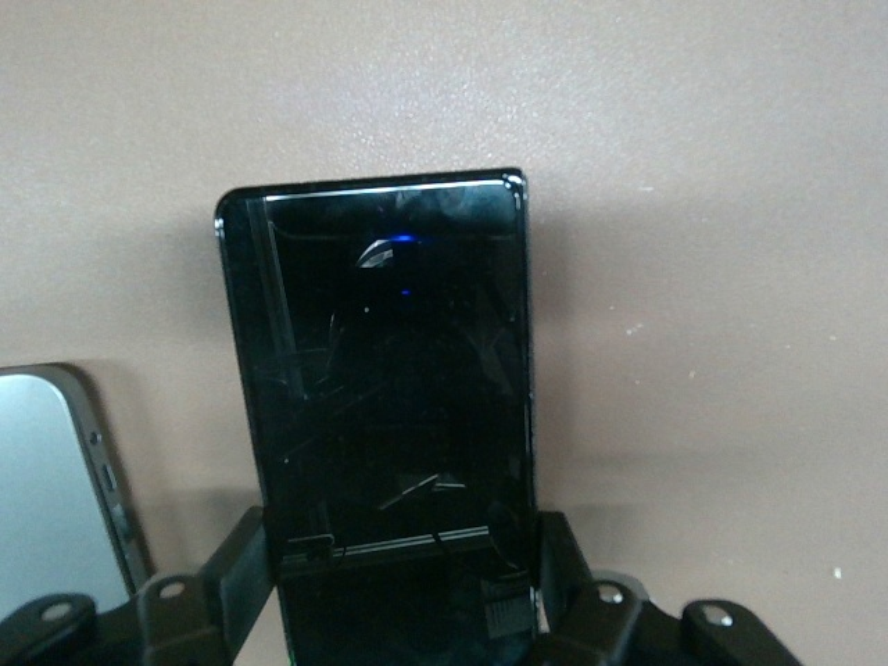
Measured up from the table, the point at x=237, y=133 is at 0 in.
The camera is 5 in above the table.
